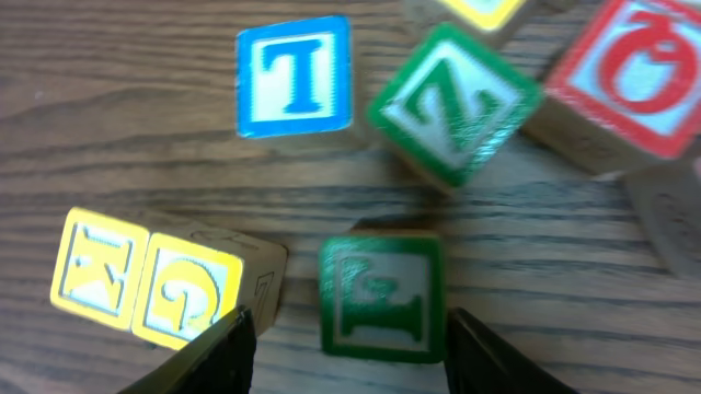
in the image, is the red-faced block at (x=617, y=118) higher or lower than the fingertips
higher
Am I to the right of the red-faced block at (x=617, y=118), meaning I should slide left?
no
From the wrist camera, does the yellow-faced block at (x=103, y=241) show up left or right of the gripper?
left
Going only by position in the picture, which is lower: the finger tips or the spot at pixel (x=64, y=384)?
the spot at pixel (x=64, y=384)
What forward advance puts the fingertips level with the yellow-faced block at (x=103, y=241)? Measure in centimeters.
1.4
